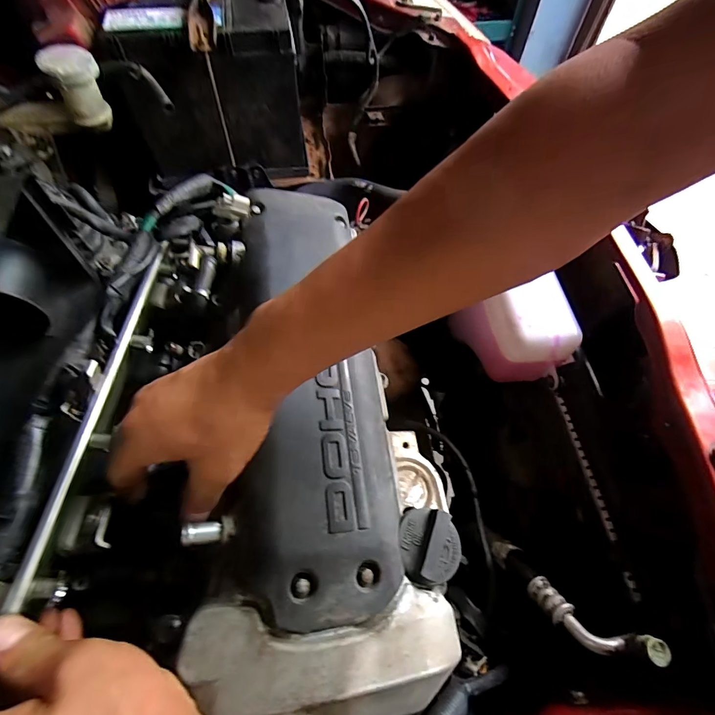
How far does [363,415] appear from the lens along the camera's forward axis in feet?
1.032

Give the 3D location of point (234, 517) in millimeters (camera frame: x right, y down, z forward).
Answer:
(-85, 110, 266)

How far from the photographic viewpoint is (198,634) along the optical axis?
0.228m

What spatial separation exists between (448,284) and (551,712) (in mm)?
359

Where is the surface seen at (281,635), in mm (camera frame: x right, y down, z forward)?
(-47, 173, 241)

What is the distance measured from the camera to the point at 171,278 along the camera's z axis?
0.393m

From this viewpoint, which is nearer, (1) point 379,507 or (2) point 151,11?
(1) point 379,507

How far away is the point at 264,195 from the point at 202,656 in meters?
0.384

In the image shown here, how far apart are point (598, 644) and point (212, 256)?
0.468 metres

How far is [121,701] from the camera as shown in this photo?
183mm

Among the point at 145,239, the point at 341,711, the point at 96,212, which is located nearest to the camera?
the point at 341,711

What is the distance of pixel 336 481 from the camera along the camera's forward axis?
0.919ft

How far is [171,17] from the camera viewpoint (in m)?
0.471

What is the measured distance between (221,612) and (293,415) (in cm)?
13.0

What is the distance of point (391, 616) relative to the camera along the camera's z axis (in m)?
0.262

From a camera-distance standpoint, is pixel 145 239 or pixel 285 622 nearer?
pixel 285 622

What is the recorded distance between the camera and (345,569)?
0.849ft

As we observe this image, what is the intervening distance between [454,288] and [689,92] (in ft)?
0.407

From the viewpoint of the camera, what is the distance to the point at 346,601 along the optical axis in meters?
0.255

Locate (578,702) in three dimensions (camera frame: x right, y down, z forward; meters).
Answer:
(0.174, 0.272, 0.305)

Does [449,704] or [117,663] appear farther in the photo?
[449,704]

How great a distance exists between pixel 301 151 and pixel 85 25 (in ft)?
0.959

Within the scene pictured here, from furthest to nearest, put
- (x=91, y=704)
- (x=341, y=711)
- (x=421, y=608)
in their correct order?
(x=421, y=608)
(x=341, y=711)
(x=91, y=704)
